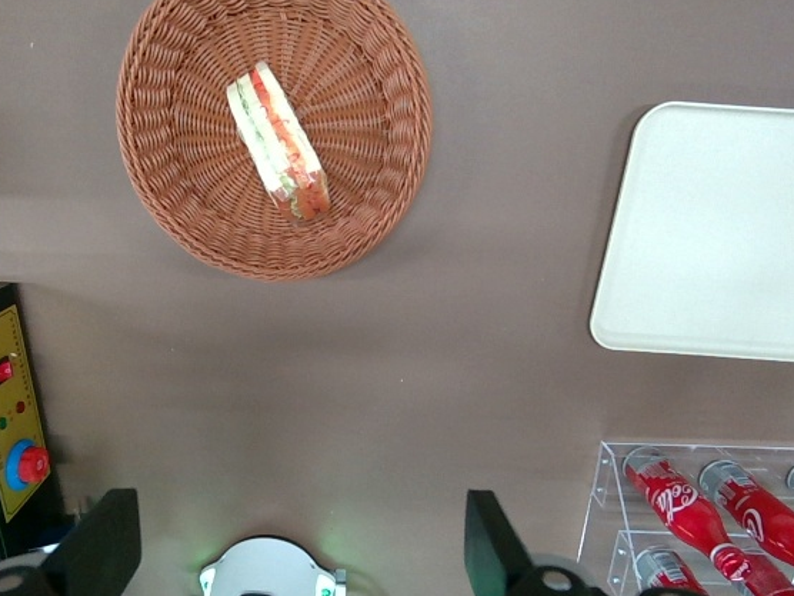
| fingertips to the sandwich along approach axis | 323mm |
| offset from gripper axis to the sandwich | left: 35mm / up: 129mm |
